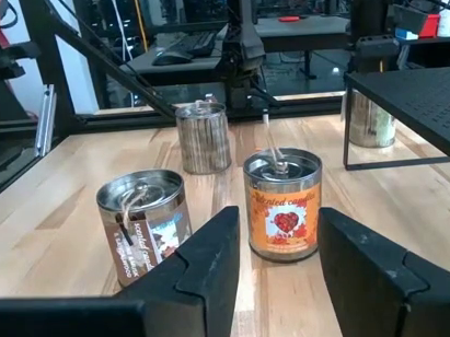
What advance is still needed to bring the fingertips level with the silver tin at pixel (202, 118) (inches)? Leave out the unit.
16.1
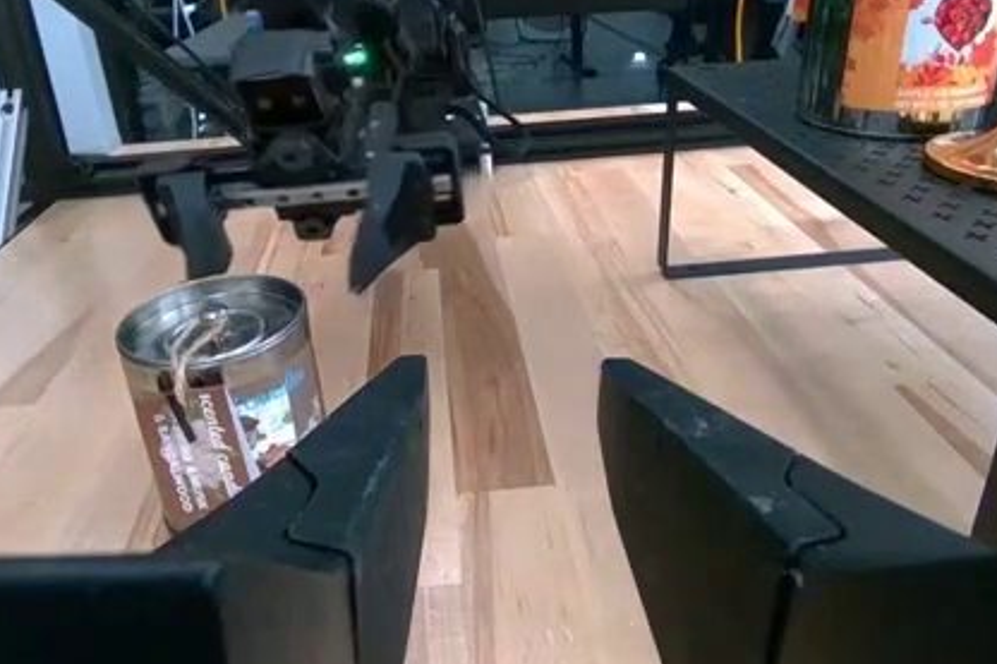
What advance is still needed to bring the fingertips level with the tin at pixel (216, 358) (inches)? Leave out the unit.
6.3
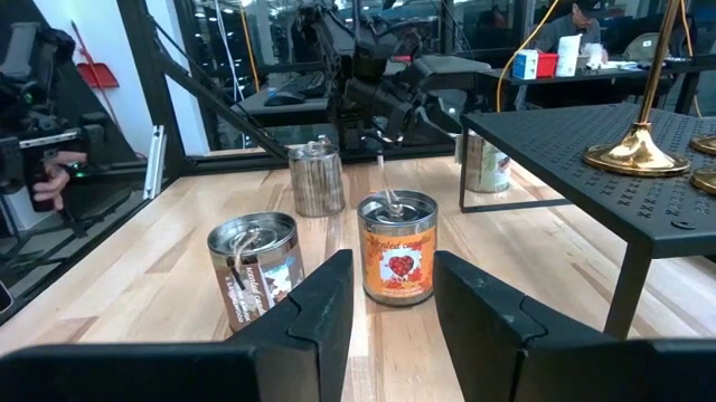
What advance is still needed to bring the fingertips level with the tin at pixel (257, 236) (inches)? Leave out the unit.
7.6
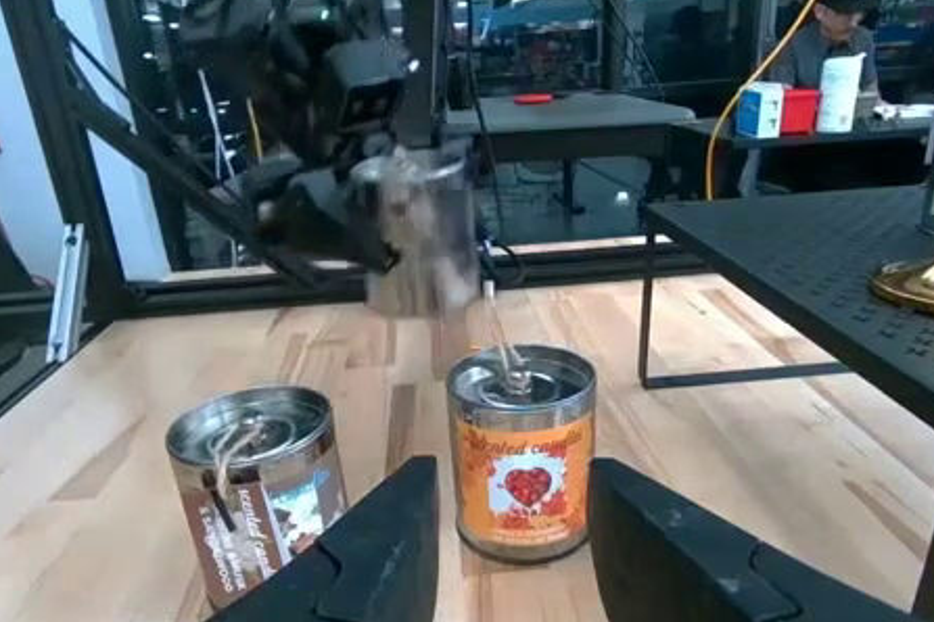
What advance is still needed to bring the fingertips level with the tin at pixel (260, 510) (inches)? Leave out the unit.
6.0
